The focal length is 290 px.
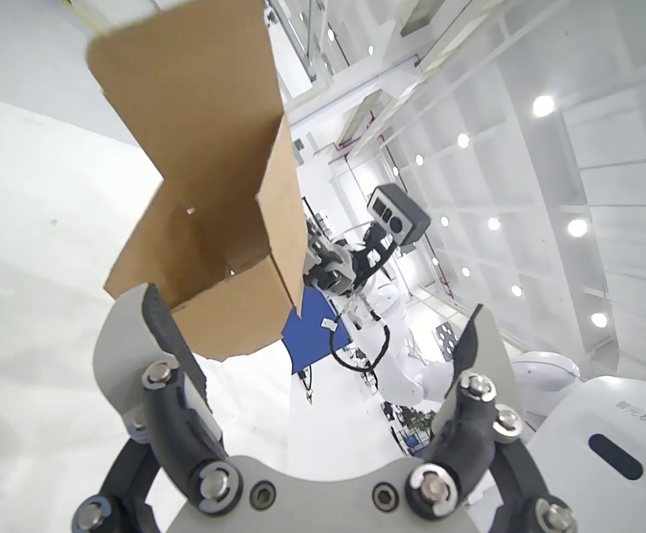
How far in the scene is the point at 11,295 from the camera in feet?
0.667

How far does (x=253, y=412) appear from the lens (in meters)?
0.443

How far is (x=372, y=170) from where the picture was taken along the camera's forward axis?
9703mm

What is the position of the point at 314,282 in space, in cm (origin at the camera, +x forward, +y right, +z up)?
(32.9, -1.0, -1.8)

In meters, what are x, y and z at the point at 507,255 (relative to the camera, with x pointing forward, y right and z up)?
(9.252, 5.936, 0.362)

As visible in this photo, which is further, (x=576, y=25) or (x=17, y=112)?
(x=576, y=25)

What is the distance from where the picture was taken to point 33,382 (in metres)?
0.184

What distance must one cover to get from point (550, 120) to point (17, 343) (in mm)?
9995

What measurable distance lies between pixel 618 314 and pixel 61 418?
10.582 m

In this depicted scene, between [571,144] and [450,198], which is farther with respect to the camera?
[450,198]

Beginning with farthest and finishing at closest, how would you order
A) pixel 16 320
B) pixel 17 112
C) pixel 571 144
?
pixel 571 144
pixel 17 112
pixel 16 320

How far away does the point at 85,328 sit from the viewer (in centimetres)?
25.1

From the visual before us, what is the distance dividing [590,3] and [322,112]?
6157 mm

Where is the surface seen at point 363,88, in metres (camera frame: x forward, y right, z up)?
(8.205, 1.110, 4.849)

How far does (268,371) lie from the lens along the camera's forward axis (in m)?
0.583

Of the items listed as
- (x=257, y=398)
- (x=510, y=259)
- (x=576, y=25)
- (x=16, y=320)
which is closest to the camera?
(x=16, y=320)

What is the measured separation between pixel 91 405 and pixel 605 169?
950.2 cm

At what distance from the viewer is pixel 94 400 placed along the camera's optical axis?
0.220m

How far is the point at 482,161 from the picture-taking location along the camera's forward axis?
29.535ft

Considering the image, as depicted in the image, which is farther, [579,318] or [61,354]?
[579,318]

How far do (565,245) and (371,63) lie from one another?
7.275 metres

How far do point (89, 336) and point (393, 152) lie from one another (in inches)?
443.37

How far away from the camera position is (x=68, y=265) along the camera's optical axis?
0.890ft
